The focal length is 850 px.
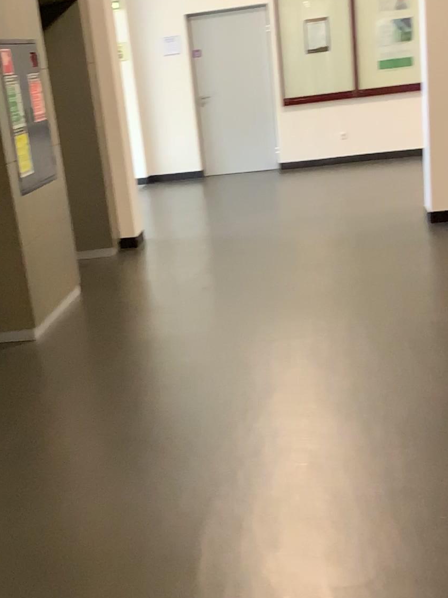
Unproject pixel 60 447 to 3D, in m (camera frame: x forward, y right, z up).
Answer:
(3.67, -0.71, -0.65)

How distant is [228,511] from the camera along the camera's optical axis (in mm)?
3044

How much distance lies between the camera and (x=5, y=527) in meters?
3.06

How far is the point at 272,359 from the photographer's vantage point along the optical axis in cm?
442

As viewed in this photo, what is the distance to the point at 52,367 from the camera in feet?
15.0

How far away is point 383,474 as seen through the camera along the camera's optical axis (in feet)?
10.5

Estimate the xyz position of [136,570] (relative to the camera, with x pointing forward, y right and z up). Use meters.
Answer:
(2.73, -0.28, -0.88)

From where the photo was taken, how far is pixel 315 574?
2645 millimetres

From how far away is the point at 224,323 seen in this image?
5004mm

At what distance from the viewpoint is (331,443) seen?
348 cm

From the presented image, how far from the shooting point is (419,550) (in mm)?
2722

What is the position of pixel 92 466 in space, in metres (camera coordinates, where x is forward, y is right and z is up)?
(3.46, -0.54, -0.69)
